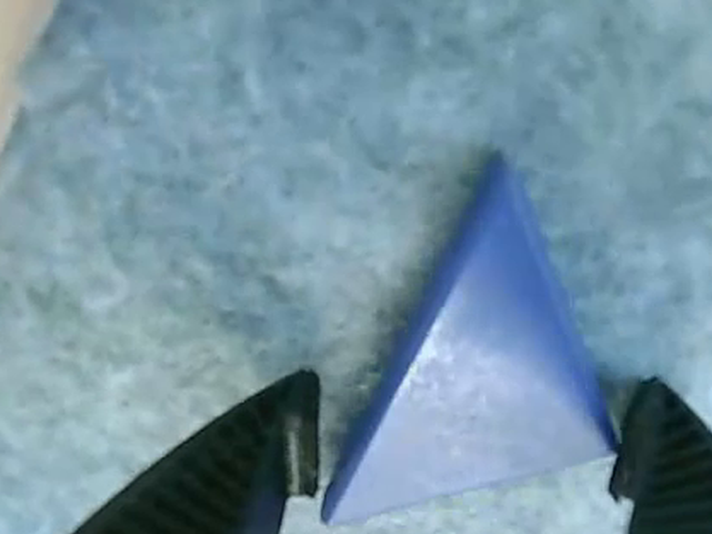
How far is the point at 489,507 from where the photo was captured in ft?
0.432

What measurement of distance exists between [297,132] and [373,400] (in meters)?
0.042

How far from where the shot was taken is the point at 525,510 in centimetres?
13.1

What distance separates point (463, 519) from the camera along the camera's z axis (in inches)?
5.26

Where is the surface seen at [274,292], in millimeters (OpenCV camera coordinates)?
(-12, 4, 115)

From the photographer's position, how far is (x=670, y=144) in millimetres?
96

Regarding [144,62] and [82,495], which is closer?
[144,62]

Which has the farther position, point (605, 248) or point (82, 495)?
point (82, 495)

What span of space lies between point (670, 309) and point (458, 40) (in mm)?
48

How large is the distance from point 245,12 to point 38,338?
6.6cm

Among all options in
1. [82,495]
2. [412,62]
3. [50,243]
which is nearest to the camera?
[412,62]

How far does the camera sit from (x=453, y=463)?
115 mm

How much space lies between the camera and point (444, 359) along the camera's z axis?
0.106 m

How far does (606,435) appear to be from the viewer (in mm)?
110

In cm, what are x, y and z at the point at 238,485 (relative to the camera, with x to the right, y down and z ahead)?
(-1.5, 2.7, 9.8)

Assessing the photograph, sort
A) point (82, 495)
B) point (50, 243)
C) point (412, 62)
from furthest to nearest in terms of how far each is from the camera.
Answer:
point (82, 495), point (50, 243), point (412, 62)

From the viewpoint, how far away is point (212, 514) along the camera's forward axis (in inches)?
3.68

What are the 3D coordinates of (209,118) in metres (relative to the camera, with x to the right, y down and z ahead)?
(-0.019, -0.020, 0.103)

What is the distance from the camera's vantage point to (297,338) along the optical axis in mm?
119

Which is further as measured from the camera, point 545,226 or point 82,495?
point 82,495

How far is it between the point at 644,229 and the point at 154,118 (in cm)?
6.7

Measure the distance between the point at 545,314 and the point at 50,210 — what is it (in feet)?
0.237
